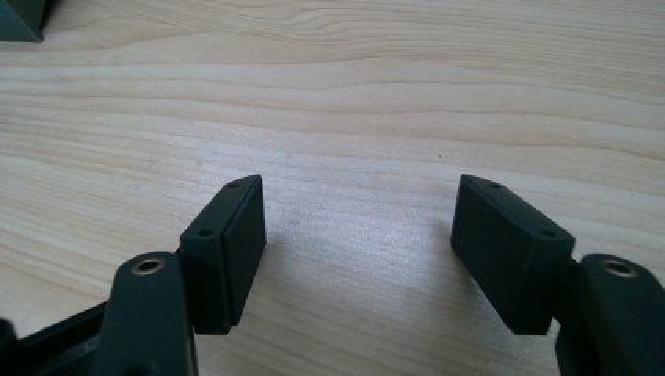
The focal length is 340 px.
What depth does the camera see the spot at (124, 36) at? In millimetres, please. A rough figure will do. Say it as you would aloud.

One hundred sixty-one millimetres

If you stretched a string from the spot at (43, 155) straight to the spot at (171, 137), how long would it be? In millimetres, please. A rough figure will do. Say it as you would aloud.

Forty-eight millimetres

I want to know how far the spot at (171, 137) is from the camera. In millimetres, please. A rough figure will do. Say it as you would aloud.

One hundred thirty millimetres

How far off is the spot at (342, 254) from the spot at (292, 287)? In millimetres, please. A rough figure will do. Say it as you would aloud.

Eighteen millimetres

